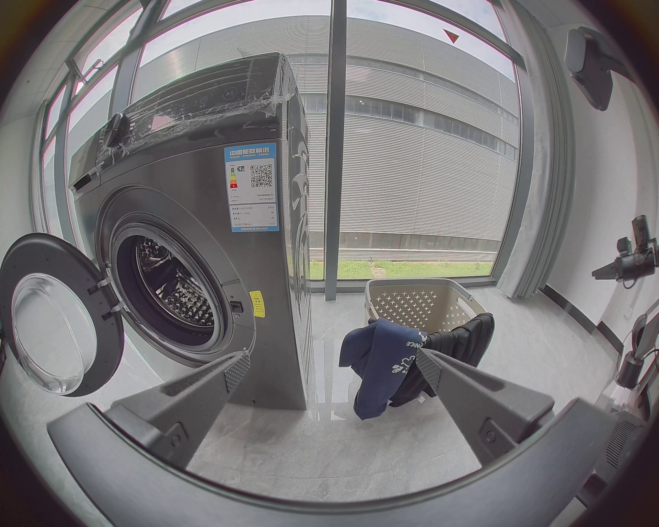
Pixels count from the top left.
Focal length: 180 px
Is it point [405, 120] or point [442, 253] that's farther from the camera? point [442, 253]
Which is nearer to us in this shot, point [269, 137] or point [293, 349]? point [269, 137]
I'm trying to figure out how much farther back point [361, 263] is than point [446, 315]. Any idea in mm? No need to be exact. 520 mm
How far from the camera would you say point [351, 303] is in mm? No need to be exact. 1047 mm
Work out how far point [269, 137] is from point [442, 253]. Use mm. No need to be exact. 1323 mm
